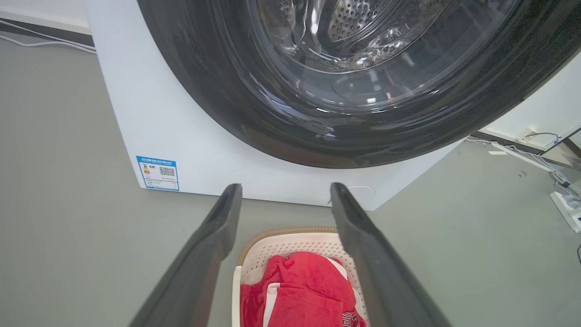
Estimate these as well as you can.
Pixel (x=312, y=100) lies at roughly 0.30 metres from the camera.
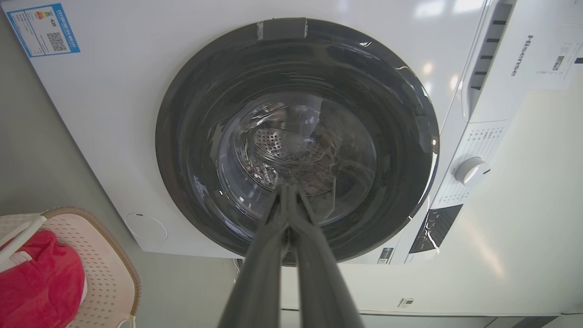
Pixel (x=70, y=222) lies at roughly 0.34 metres from the camera.
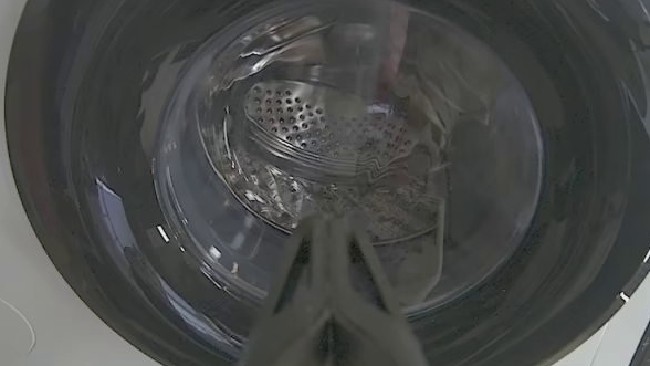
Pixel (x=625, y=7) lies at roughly 0.29 metres from the camera.
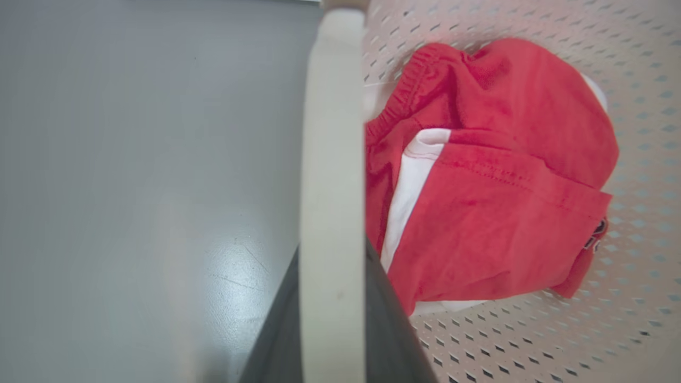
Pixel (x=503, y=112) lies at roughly 0.16 metres from the camera.
